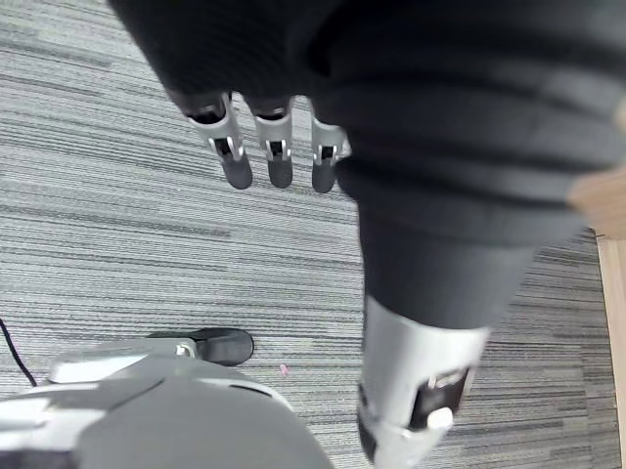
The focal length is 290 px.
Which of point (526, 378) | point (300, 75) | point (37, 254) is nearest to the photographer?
point (300, 75)

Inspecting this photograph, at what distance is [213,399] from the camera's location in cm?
12.7

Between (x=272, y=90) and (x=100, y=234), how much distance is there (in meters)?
0.605

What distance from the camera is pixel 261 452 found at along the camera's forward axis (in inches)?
3.94

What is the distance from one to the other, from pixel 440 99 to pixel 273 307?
58.1 cm

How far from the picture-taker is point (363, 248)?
0.068 metres

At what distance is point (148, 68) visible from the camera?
608 mm

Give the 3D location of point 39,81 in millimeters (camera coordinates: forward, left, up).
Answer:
(538, 518, 298)

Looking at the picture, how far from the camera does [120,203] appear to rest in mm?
546

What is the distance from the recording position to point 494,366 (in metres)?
0.718

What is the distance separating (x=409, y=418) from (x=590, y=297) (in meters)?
1.091

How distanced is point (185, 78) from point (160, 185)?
0.580 meters

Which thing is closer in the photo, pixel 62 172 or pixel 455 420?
pixel 62 172

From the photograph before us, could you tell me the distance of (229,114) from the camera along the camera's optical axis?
108mm

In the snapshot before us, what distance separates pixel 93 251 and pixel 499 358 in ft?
2.969

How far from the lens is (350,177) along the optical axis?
0.198 ft

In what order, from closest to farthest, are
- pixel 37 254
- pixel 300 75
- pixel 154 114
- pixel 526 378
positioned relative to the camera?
pixel 300 75
pixel 37 254
pixel 154 114
pixel 526 378

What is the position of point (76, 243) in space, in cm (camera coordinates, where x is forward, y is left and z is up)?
(51.8, 42.7, -0.2)

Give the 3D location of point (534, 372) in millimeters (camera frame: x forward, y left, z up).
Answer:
(747, -542, -330)

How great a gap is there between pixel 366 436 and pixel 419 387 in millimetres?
22

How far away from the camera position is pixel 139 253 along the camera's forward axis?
54.2cm

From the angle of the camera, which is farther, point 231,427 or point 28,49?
point 28,49

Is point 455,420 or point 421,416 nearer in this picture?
point 421,416
